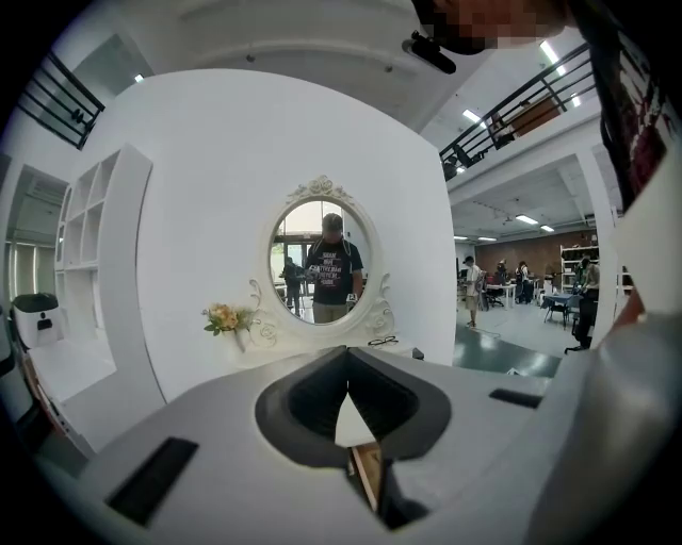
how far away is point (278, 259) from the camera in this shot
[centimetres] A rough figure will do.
Close to 66 cm.
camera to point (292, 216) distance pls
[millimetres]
Roughly 669 mm from the viewpoint.
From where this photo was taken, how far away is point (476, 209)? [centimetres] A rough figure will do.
I'd say 293 cm.
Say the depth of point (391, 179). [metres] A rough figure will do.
Close to 0.77 m.
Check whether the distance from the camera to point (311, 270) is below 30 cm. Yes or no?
no
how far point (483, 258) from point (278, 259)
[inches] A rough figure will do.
Straight line: 268 in.
